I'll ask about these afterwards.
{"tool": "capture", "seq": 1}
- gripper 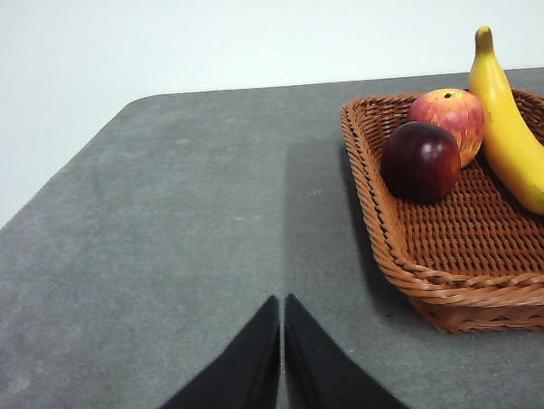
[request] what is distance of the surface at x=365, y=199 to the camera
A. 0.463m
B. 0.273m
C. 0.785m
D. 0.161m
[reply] B.
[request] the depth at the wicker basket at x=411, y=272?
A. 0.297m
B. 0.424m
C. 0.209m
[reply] C.
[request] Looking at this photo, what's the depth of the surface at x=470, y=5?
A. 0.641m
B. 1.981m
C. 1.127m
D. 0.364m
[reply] A.
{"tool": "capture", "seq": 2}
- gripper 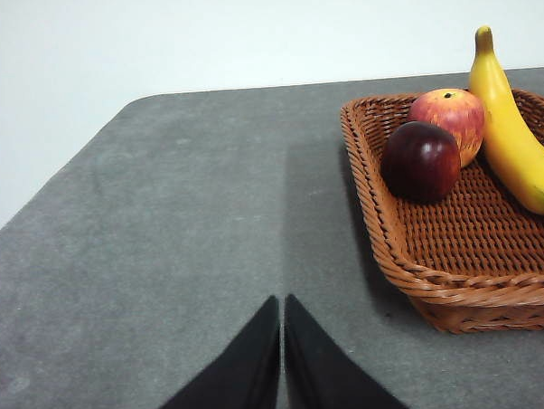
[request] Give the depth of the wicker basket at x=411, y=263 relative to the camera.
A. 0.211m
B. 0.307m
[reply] A.
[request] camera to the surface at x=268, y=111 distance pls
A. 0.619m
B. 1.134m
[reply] A.
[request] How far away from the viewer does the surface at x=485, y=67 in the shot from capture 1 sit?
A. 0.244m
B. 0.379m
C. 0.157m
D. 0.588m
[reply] B.
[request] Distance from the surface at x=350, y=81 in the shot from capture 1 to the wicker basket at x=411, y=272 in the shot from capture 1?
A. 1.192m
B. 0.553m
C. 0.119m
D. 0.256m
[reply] B.
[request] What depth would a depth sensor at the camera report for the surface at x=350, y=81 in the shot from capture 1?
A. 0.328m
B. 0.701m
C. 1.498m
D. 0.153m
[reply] B.
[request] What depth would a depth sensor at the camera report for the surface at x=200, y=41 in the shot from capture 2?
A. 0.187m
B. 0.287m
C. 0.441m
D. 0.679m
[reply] D.
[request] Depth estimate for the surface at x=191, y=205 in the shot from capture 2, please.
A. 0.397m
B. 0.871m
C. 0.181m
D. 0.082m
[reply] A.
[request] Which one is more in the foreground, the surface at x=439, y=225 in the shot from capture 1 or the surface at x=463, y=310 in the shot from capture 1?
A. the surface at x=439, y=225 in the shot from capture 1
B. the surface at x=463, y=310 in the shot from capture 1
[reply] B.
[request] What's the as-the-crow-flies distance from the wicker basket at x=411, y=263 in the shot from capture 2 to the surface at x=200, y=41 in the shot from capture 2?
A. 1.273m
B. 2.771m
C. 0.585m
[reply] C.
